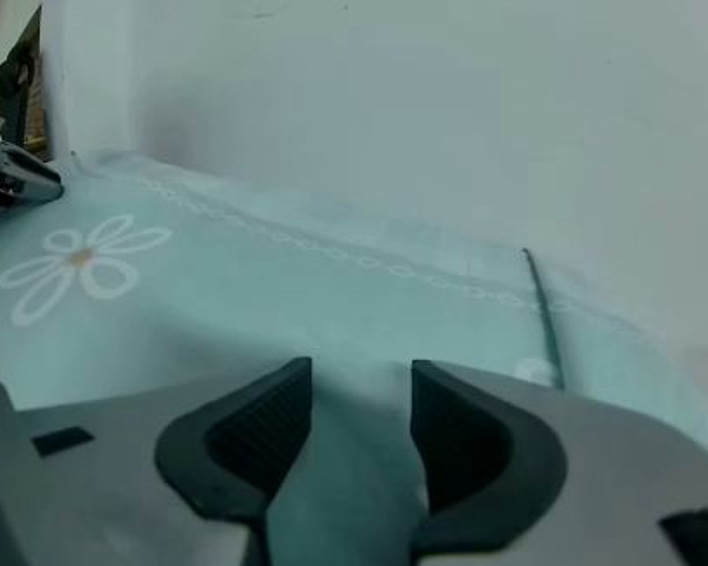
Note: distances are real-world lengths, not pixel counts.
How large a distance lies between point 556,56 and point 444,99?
7.55 inches

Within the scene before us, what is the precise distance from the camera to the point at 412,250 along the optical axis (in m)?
0.217

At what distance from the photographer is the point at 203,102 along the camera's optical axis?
1.518 ft

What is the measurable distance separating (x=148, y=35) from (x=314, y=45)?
54.0 centimetres

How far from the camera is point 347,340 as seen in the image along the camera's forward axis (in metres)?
0.146

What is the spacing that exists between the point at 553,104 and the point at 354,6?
0.360 metres

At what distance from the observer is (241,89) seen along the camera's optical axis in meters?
0.419

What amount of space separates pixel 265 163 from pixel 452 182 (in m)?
0.382

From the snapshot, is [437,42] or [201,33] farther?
[201,33]

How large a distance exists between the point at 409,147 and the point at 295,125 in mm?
225

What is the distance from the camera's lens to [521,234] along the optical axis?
407mm

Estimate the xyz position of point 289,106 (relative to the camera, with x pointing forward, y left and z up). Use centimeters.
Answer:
(41.3, 12.5, 32.7)

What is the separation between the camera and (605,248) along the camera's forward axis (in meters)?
0.362

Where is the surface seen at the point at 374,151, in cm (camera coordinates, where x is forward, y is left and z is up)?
(41.4, -3.6, 22.7)

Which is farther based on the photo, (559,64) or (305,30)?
(305,30)

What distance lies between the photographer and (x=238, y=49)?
37.0 centimetres

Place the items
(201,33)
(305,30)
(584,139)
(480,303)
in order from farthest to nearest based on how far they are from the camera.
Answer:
(201,33) → (305,30) → (584,139) → (480,303)

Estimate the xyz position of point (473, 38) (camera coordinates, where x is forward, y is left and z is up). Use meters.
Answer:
(0.259, -0.180, 0.352)

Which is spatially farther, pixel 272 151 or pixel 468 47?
pixel 272 151

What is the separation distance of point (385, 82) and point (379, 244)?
12.39 inches

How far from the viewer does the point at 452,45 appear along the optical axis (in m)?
0.275

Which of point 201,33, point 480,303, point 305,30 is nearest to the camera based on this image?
point 480,303

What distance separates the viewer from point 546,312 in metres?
0.174
